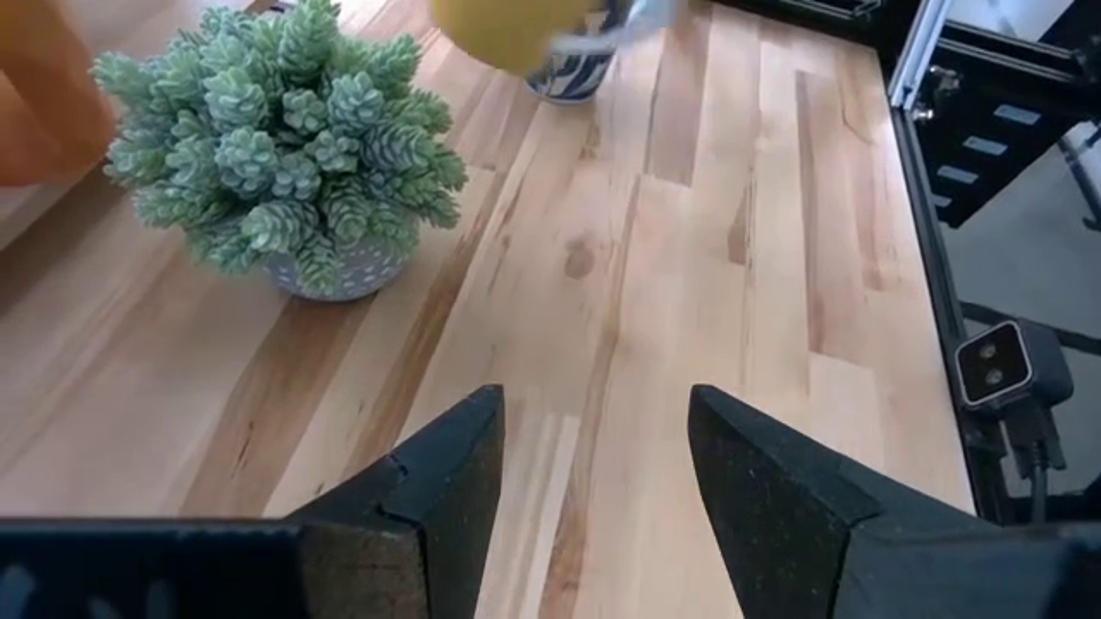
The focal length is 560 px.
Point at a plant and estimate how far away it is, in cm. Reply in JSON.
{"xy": [231, 160], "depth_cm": 20.1}
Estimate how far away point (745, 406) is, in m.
0.095
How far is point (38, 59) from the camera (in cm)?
23.9
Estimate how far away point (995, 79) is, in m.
0.598
